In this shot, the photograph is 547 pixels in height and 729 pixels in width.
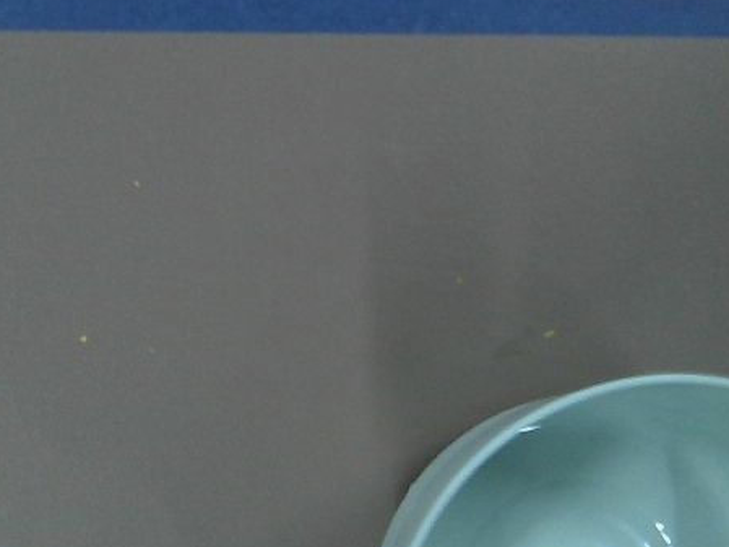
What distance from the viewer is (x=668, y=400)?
181mm

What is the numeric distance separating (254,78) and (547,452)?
11.3 centimetres

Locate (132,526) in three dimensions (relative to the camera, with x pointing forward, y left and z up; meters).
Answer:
(0.173, 0.054, -0.059)

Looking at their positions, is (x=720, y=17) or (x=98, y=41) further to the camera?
(x=720, y=17)

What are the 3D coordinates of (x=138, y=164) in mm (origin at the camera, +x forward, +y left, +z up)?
(170, 52, 25)

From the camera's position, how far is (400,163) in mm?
179

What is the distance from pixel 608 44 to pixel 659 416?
0.295 ft

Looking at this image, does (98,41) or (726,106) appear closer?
(98,41)

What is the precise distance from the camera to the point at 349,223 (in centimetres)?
17.8

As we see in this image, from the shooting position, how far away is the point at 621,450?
0.186 meters

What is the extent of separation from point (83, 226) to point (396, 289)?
7.4 cm

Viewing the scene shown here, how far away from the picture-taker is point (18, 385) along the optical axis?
16.8 centimetres

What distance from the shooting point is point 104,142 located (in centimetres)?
16.9

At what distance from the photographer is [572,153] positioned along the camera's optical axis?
18.5 centimetres

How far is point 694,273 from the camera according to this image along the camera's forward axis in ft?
0.629

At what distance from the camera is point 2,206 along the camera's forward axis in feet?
0.544

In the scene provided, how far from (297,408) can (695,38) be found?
0.435 feet

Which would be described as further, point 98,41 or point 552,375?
point 552,375

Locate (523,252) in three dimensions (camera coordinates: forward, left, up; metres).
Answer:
(0.185, -0.038, 0.005)

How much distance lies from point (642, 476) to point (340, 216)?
0.317 ft
